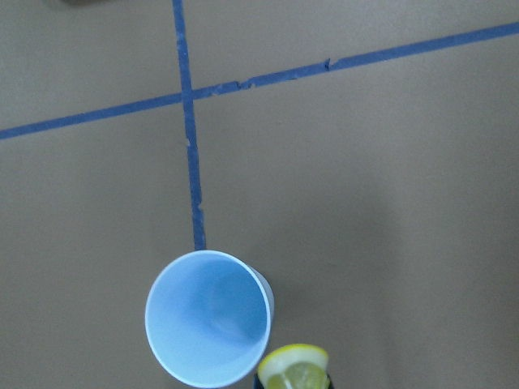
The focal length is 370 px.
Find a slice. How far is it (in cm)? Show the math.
Position in the image: (293, 365)
Opposite edges: (258, 366), (327, 366)
Size in pixels = 327 - 258 = 69 px
Real size ≈ 2.7 cm
Distance from the camera = focal length × real size / size in pixels = 370 × 2.7 / 69 = 14.5 cm
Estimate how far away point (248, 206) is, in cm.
31.5
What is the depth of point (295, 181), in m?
0.311
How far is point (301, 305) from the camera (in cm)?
29.3
